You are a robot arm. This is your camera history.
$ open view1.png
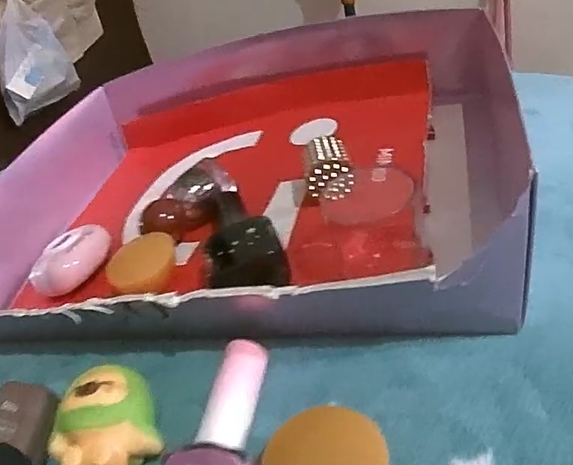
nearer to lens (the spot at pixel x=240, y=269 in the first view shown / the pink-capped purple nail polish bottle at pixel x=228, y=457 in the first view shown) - the pink-capped purple nail polish bottle at pixel x=228, y=457 in the first view shown
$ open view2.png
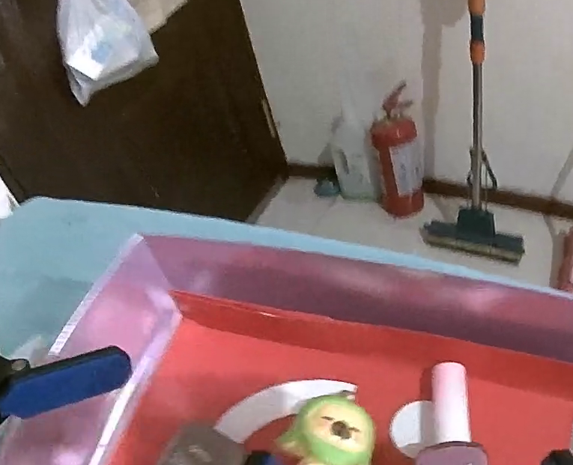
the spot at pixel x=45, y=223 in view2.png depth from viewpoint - 52.0 centimeters
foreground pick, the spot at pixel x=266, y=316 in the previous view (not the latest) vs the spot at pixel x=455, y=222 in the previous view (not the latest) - the spot at pixel x=266, y=316 in the previous view (not the latest)
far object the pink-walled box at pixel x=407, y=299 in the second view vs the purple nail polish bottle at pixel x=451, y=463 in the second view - the pink-walled box
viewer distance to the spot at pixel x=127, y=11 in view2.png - 81.5 centimeters
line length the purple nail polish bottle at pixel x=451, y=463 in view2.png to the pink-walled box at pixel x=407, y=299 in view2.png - 8.2 centimeters
